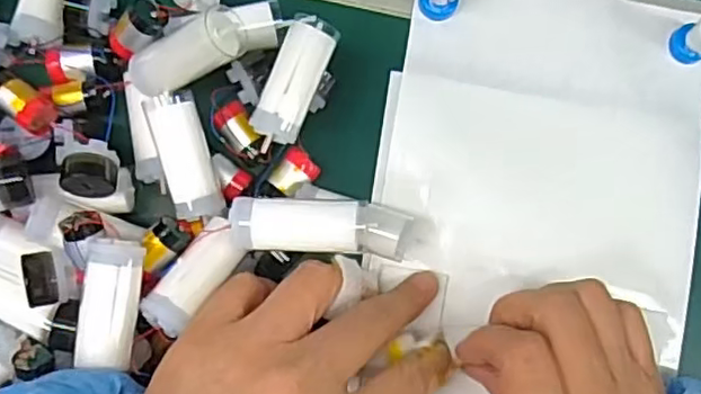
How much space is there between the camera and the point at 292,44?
28.5 cm

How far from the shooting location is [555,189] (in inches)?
12.87

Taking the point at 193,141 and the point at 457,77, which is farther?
the point at 457,77

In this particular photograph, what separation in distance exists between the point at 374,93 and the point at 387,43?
0.025m

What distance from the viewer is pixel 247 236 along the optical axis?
0.259 meters

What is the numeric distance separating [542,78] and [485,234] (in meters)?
0.081

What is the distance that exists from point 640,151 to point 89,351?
0.260 metres

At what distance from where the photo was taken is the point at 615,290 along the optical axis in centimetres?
32.0

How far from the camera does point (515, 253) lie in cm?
32.0

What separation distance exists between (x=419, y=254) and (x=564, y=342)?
0.275ft

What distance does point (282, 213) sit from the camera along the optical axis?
0.264 m

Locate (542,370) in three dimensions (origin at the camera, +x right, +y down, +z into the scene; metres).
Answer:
(0.071, 0.064, 0.246)

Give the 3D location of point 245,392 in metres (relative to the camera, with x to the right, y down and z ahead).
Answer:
(-0.036, 0.066, 0.230)

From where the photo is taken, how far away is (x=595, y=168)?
327 millimetres

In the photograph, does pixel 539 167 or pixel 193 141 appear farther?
pixel 539 167

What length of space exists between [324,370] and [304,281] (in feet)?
0.122

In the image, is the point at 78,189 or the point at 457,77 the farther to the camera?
the point at 457,77

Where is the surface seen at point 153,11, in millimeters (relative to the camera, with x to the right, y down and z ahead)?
(-80, -75, 283)

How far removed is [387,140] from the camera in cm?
32.0

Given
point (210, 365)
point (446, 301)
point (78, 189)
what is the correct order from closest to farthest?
point (210, 365) → point (78, 189) → point (446, 301)

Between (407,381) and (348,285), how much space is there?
4.5 cm

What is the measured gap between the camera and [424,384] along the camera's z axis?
0.859 feet

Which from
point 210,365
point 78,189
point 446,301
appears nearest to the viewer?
point 210,365
